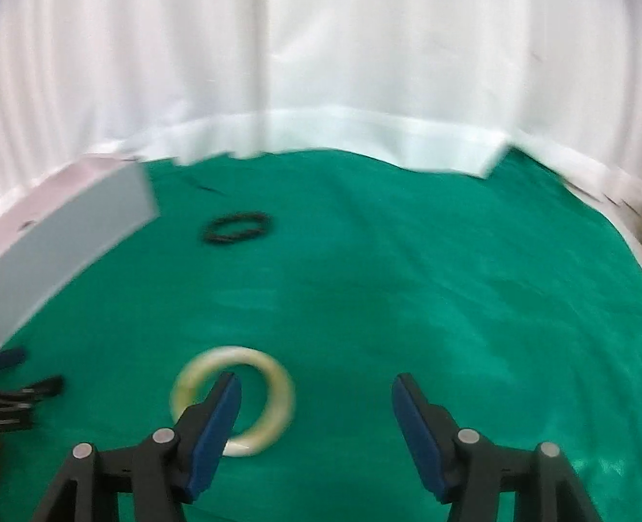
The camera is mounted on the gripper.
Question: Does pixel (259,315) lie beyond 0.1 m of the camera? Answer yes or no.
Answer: yes

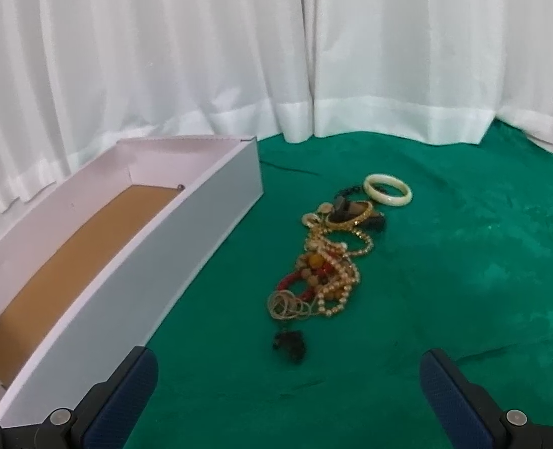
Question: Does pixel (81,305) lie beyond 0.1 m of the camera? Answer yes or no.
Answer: yes

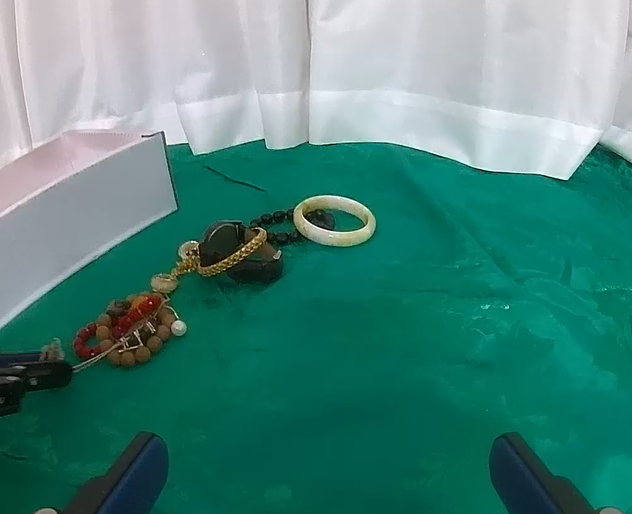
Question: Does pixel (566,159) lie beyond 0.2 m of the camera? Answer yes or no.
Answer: yes

